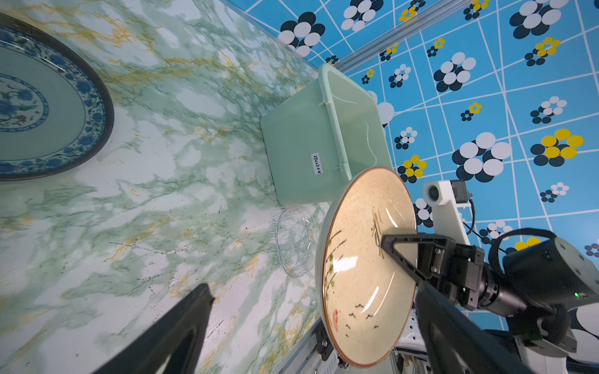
If only the right half of the picture were kept, would the part of the blue-patterned plate at x=65, y=142 be cropped out?
yes
If I add a logo on one half, which half keeps it off the part of the blue-patterned plate at x=65, y=142, right or left?
right
